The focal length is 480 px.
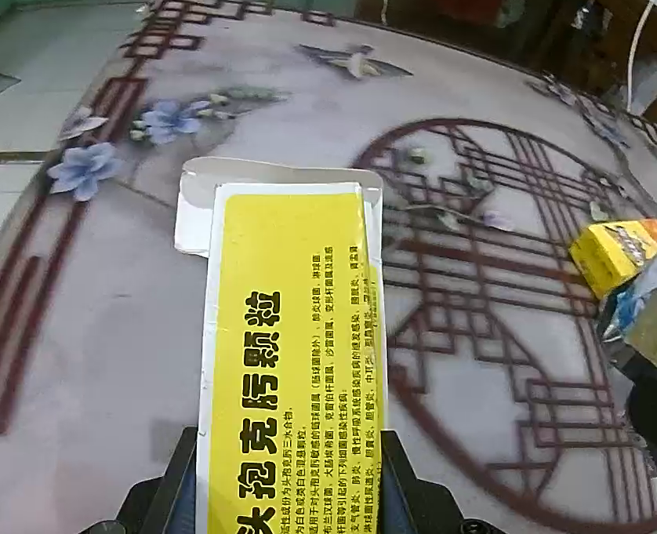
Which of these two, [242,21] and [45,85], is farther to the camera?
[45,85]

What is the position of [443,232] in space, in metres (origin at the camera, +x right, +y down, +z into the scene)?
(0.090, -0.028, 0.370)

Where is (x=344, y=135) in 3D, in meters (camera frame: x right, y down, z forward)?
(0.015, -0.118, 0.421)

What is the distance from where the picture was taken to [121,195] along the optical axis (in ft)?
1.06

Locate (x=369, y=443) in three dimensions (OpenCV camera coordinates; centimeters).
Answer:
(0.9, 3.8, 9.9)

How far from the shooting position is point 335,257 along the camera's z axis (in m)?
0.12

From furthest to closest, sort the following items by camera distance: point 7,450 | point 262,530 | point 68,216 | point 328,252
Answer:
point 68,216, point 7,450, point 328,252, point 262,530

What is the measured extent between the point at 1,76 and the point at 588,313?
7.098ft

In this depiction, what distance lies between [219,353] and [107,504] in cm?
15.8

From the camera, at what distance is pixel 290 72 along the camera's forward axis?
47.6cm

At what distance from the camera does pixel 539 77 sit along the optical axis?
65.5cm

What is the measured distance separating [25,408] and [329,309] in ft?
0.67

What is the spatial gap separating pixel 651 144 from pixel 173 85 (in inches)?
27.92

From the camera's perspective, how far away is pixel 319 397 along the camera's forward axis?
10.2cm

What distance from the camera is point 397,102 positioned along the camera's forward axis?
0.48 meters

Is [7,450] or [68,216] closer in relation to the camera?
[7,450]

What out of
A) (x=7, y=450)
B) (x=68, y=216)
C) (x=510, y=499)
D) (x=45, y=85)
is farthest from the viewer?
(x=45, y=85)

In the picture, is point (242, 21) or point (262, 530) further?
point (242, 21)

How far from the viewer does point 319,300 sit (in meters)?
0.11

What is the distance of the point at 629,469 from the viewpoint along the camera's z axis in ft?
0.90

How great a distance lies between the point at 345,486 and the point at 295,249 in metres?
0.06

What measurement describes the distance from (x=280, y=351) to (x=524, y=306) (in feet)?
0.94

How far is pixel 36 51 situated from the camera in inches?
68.58
